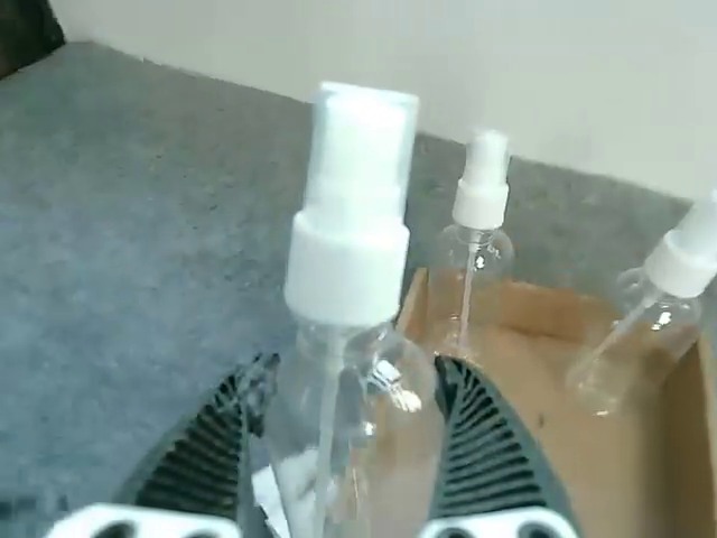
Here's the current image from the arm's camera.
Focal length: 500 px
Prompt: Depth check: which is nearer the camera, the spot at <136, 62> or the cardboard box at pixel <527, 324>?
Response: The cardboard box at pixel <527, 324> sits closer.

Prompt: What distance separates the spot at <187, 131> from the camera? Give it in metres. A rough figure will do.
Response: It's roughly 0.47 metres from the lens.

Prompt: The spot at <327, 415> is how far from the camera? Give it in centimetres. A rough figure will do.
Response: Maybe 11 centimetres.

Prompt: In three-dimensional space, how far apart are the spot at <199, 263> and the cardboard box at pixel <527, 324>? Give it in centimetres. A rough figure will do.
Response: Looks like 23 centimetres.

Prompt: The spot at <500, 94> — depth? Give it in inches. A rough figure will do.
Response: 15 inches, roughly.

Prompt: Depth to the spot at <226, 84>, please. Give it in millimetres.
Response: 516 millimetres or so.

